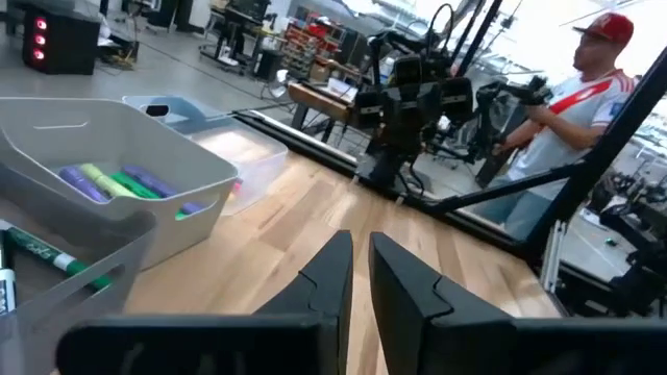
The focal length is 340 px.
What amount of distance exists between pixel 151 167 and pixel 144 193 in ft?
0.180

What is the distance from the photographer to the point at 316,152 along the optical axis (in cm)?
79.7

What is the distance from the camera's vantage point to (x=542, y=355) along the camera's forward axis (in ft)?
0.118

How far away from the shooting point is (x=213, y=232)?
0.393 m

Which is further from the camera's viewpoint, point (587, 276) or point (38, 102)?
point (587, 276)

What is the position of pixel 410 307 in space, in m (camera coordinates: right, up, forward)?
(0.015, -0.024, 0.069)

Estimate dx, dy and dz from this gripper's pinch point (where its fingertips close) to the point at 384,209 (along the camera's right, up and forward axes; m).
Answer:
(0.087, -0.020, 0.569)

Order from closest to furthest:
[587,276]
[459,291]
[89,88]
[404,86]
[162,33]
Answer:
[459,291], [404,86], [587,276], [89,88], [162,33]

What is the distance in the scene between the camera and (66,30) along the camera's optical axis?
310.3 centimetres

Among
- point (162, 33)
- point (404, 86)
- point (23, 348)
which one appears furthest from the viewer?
point (162, 33)

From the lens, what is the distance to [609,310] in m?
0.736

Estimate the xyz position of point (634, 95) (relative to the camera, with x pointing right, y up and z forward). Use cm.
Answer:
(54.1, 17.2, 60.5)

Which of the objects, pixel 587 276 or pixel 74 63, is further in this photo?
pixel 74 63

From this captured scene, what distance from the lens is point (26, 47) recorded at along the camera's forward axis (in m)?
3.035

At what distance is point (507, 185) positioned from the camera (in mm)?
704

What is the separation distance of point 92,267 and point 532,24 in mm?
4081

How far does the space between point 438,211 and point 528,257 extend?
22.1cm

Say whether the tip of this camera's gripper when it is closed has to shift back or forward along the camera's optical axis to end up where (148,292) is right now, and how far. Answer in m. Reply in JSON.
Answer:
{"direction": "forward", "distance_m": 0.177}

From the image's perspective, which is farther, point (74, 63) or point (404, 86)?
point (74, 63)

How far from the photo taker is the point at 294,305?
0.061 metres

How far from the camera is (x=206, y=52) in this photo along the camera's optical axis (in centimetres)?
483.7

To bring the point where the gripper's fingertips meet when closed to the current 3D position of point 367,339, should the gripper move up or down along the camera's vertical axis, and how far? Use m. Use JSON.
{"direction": "down", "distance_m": 0.131}

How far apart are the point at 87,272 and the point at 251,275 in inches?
6.71

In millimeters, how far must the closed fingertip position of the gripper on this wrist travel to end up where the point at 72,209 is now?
270

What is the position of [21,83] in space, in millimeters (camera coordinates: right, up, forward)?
(-2511, 851, 2672)

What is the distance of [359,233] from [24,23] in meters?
4.038

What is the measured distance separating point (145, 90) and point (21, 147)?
3.741 metres
